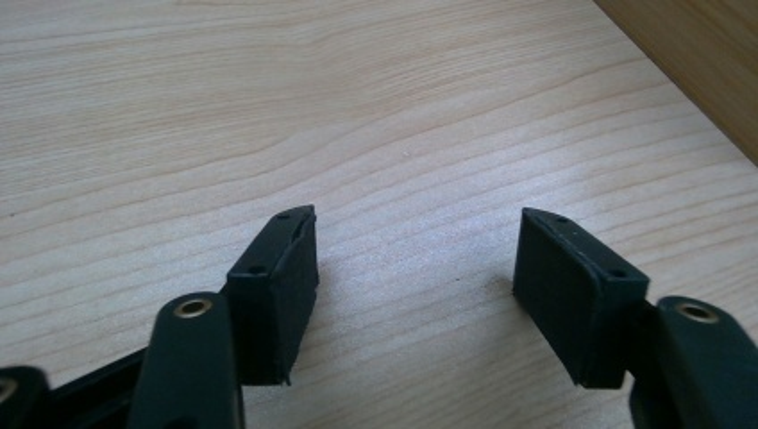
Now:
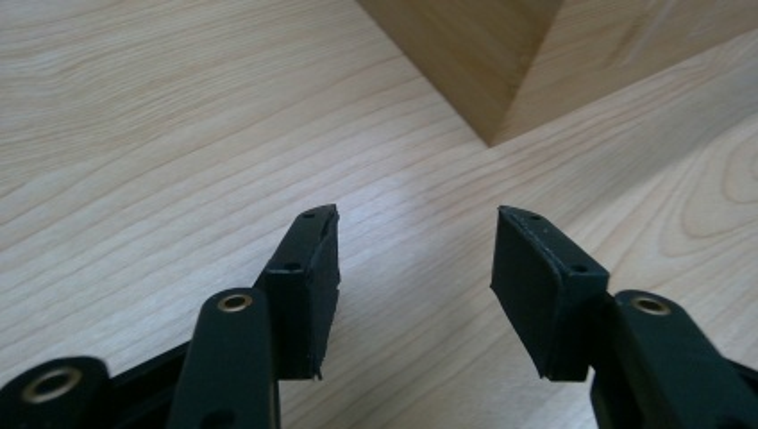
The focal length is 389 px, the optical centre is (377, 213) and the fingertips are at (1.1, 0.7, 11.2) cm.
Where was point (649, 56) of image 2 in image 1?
out of view
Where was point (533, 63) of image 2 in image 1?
out of view
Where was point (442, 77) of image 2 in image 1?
[706, 84]
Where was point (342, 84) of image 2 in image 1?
[580, 81]
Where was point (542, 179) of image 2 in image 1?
out of view
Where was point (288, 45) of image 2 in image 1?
[520, 36]
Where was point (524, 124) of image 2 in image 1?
out of view
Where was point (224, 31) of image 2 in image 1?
[456, 17]
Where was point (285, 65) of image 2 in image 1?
[517, 56]
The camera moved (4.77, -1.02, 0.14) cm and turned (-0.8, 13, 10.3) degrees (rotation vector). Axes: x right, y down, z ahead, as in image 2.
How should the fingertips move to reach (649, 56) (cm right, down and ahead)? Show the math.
Same point in image 1: out of view, so can't triangulate
Depth by eye ≈ 16.5 cm
Right of the camera ≈ 11.7 cm
Down from the camera ≈ -6.8 cm
Offset = (right, down, depth) − fingertips = (11.7, -6.8, 16.5) − (1.1, 0.7, 11.2) = (10.6, -7.5, 5.3) cm
Is that point where the fingertips would close? no
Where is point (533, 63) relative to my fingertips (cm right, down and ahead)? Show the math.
Same point in image 1: out of view, so can't triangulate
Depth by eye ≈ 11.9 cm
Right of the camera = (x − centre x) × depth / focal length = (533 − 377) × 11.9 / 389 = 4.8 cm
Down from the camera = (y − centre y) × depth / focal length = (63 − 213) × 11.9 / 389 = -4.6 cm
Offset = (right, down, depth) − fingertips = (4.8, -4.6, 11.9) − (1.1, 0.7, 11.2) = (3.7, -5.3, 0.7) cm
Is that point where the fingertips would close? no
